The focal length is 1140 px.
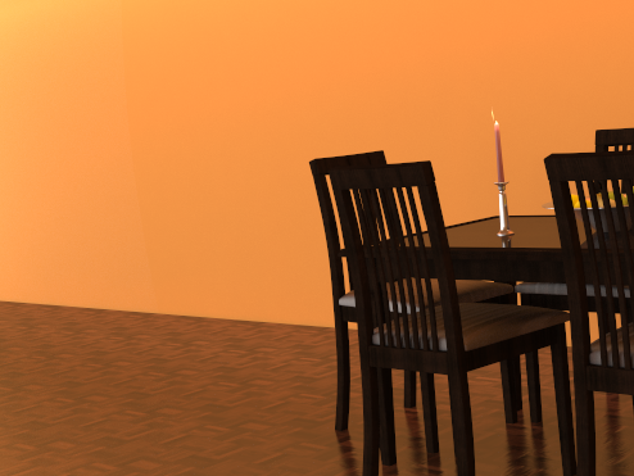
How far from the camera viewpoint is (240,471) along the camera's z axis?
3.05m

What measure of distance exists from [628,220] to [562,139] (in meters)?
1.43

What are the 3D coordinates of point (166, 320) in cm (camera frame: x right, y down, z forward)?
(-75, 41, 567)

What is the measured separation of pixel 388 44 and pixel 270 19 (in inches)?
27.3

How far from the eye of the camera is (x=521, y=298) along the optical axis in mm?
3215

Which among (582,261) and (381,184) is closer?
(582,261)

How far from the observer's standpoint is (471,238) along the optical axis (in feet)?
9.50

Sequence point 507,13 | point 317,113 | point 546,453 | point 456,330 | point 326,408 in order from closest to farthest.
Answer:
point 456,330 < point 546,453 < point 326,408 < point 507,13 < point 317,113

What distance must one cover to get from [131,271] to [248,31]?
1565 millimetres

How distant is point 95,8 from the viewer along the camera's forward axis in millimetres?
5914

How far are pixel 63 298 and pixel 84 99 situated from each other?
118 cm

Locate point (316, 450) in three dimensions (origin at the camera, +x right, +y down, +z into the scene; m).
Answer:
(0.00, 0.59, 3.17)

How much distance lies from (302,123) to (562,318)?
246 centimetres

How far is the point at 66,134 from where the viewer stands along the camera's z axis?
626 cm

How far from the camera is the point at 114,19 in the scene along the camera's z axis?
5.81 meters

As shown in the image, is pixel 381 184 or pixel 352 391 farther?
pixel 352 391

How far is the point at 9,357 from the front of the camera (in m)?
5.05

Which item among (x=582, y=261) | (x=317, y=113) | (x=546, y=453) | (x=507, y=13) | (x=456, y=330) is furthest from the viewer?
(x=317, y=113)

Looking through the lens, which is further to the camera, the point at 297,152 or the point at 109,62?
the point at 109,62

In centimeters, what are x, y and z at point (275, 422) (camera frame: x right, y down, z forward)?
(-13, 57, 351)

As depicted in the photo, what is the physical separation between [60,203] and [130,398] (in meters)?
2.60

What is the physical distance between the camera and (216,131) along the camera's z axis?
5.39 m

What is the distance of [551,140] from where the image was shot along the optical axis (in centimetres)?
412
